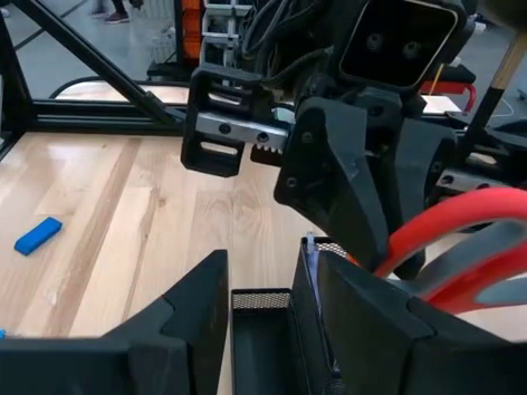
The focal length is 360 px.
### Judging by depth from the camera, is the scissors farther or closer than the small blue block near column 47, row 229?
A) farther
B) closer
B) closer

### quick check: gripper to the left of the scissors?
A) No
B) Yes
B) Yes

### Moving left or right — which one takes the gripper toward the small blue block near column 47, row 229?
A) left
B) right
A) left

